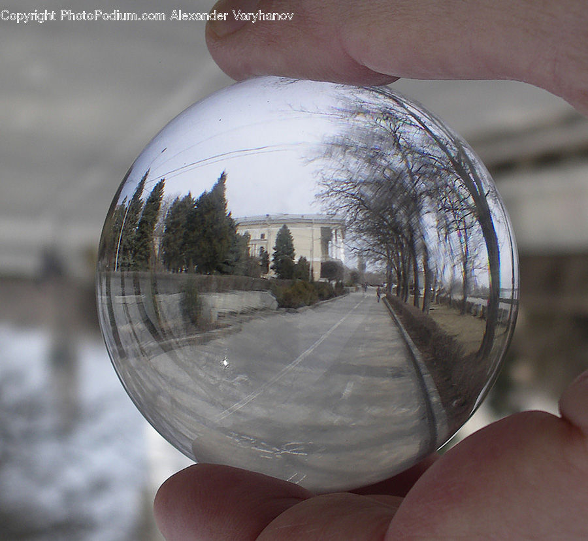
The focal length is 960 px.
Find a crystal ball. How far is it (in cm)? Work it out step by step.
Location: (306, 283)
Edges: (100, 244), (515, 319)
Apparent size = √((515 − 100)² + (319 − 244)²) = 422 px
Real size ≈ 6.0 cm
Distance = focal length × real size / apparent size = 960 × 6.0 / 422 = 13.6 cm
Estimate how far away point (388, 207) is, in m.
0.13
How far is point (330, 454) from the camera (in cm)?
14.3
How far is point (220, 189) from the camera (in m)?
0.14
